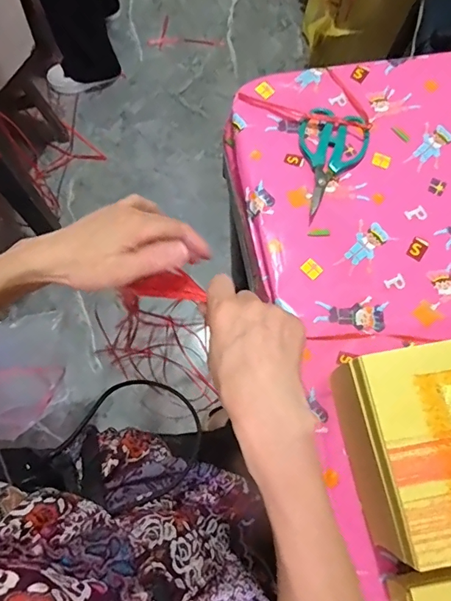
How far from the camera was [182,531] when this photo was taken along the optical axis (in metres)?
0.475

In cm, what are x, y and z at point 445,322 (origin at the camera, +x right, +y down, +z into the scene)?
(23.6, 2.4, 48.4)

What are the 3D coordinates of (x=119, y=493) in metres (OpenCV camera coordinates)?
(-0.118, 0.215, 0.501)

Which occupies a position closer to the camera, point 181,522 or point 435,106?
point 181,522

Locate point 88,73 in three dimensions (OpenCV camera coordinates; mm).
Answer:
(-424, -704, 1407)

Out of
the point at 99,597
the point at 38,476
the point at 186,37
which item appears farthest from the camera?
the point at 186,37

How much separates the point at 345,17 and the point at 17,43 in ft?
2.884

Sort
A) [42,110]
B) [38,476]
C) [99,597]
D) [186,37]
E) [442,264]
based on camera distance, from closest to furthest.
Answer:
[99,597] → [38,476] → [442,264] → [42,110] → [186,37]

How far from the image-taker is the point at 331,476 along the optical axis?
440mm

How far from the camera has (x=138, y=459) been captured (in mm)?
544

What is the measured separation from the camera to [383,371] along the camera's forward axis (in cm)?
37.3

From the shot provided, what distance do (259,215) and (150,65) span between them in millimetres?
1191

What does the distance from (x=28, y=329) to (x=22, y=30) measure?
2.391ft

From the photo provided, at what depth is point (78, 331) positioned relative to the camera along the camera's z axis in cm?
123.2

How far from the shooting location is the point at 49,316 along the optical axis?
0.803 metres

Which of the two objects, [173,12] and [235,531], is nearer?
[235,531]

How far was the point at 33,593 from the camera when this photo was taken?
9.52 inches

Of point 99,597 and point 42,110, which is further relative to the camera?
point 42,110

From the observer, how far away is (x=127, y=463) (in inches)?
21.15

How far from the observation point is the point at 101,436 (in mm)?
593

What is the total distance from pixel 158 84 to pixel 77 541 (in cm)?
141.7

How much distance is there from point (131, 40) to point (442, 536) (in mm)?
1607

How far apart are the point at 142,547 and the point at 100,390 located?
0.794m
